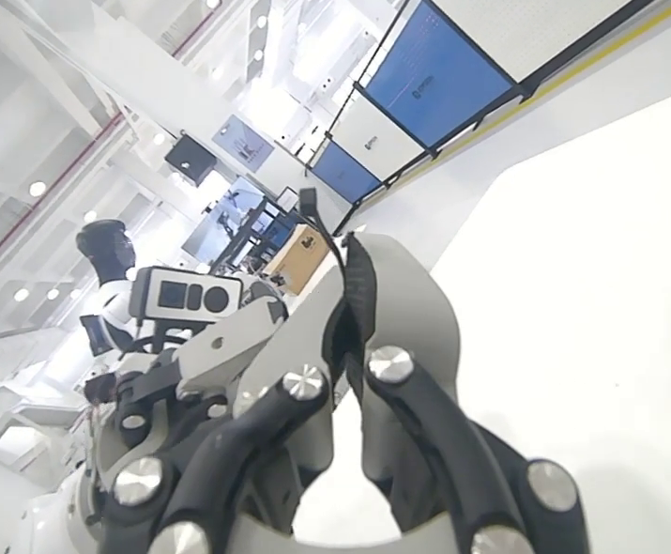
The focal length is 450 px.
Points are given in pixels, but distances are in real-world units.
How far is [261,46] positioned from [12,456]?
6168 mm

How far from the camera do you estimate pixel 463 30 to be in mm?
2681

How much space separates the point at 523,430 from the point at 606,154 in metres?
0.310

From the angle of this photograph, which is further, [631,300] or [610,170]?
[610,170]

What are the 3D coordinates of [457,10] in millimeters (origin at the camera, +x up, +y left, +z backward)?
(1675, -791, -2587)

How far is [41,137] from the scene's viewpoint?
15.944 feet

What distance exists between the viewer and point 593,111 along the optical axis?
191.7 centimetres

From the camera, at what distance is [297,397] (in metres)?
0.105

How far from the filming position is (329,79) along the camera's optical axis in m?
6.097

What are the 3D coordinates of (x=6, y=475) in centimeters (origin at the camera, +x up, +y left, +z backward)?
(-233.0, 384.9, -522.8)

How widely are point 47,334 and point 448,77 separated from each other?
6.096 meters

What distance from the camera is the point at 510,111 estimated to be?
2908 mm

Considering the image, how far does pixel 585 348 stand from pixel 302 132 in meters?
6.328

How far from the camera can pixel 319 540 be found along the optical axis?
1.446 feet

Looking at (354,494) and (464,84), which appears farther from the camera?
(464,84)

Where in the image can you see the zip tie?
[311, 207]

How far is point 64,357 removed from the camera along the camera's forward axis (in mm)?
6143

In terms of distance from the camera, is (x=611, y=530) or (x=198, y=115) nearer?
(x=611, y=530)
